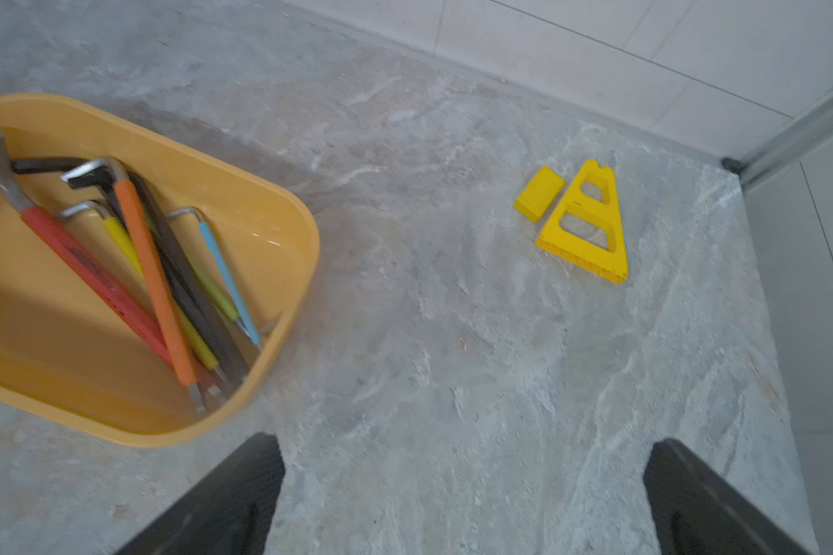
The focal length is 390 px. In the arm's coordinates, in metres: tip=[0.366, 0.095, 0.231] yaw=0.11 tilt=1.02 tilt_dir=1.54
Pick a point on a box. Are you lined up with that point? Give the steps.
Box: pixel (296, 225)
Spot straight below the gripper: (396, 468)
Offset right in the image ≈ -0.098 m
Offset up in the image ≈ 0.155 m
Image right, in the arm's axes = (cos(yaw), sin(yaw)) = (cos(0.11), sin(0.11)) = (0.994, 0.110)
Image up, in the arm's axes = (-sin(yaw), cos(yaw)) = (-0.110, 0.994)
Move = offset right * image right + offset up * image up = -0.098 * (0.994, 0.110) + 0.155 * (-0.110, 0.994) = (-0.114, 0.143) m
New position = tip + move = (0.366, 0.095) + (-0.114, 0.143) = (0.252, 0.238) m
Distance to move = sqrt((-0.114)^2 + 0.143^2) = 0.183 m
Lined up (within 0.02 m)? 0.183 >= 0.02, so no
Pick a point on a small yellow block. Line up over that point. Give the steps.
Small yellow block: pixel (538, 194)
Spot straight below the gripper: (396, 468)
Offset right in the image ≈ 0.127 m
Offset up in the image ≈ 0.239 m
Image right, in the arm's axes = (cos(yaw), sin(yaw)) = (cos(0.11), sin(0.11)) = (0.994, 0.110)
Image up, in the arm's axes = (-sin(yaw), cos(yaw)) = (-0.110, 0.994)
Move = offset right * image right + offset up * image up = 0.127 * (0.994, 0.110) + 0.239 * (-0.110, 0.994) = (0.100, 0.252) m
New position = tip + move = (0.366, 0.095) + (0.100, 0.252) = (0.466, 0.347) m
Distance to move = sqrt(0.100^2 + 0.252^2) = 0.271 m
Lined up already (within 0.02 m)? 0.271 >= 0.02, so no
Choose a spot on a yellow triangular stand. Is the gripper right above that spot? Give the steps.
Yellow triangular stand: pixel (586, 225)
Spot straight below the gripper: (396, 468)
Offset right in the image ≈ 0.189 m
Offset up in the image ≈ 0.221 m
Image right, in the arm's axes = (cos(yaw), sin(yaw)) = (cos(0.11), sin(0.11)) = (0.994, 0.110)
Image up, in the arm's axes = (-sin(yaw), cos(yaw)) = (-0.110, 0.994)
Move = offset right * image right + offset up * image up = 0.189 * (0.994, 0.110) + 0.221 * (-0.110, 0.994) = (0.164, 0.240) m
New position = tip + move = (0.366, 0.095) + (0.164, 0.240) = (0.530, 0.335) m
Distance to move = sqrt(0.164^2 + 0.240^2) = 0.291 m
Lined up (within 0.02 m)? 0.291 >= 0.02, so no
